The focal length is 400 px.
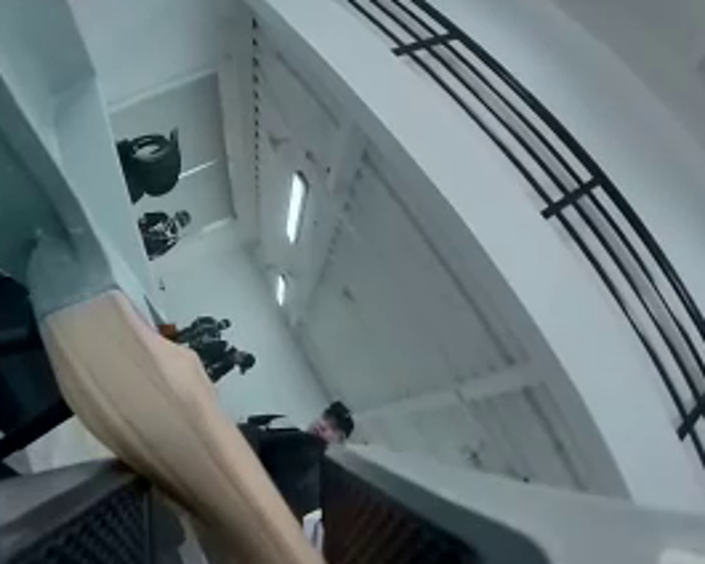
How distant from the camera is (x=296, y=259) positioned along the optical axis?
485.5 cm

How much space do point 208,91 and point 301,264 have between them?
7.395 feet

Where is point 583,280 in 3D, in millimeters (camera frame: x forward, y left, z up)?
(2189, -1259, -8)

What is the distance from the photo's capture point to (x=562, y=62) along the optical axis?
309.7 centimetres

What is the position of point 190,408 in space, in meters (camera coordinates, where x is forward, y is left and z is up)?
(0.091, 0.038, -0.032)

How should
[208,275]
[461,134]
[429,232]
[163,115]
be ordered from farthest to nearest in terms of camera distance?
[208,275] → [163,115] → [429,232] → [461,134]

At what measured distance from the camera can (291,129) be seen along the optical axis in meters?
3.597

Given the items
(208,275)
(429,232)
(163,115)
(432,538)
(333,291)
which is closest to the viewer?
(432,538)

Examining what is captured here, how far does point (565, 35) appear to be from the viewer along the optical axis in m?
3.116

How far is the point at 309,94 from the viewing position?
3097 mm

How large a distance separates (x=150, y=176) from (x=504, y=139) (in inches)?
89.15

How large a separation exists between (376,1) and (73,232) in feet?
11.842

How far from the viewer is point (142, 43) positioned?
2756 millimetres

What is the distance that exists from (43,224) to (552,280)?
7.623 ft

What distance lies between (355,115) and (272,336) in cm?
411.3

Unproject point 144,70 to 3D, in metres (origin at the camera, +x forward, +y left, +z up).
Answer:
(2.990, 1.786, 1.944)

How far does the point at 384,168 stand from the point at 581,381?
1.772 m

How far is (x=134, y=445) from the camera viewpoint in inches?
3.44

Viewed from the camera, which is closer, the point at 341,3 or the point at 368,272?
the point at 341,3

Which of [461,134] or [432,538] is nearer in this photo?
[432,538]

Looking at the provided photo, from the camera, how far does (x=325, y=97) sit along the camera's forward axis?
2.927 meters

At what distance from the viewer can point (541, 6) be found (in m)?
3.135

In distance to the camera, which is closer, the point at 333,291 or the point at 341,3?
the point at 341,3
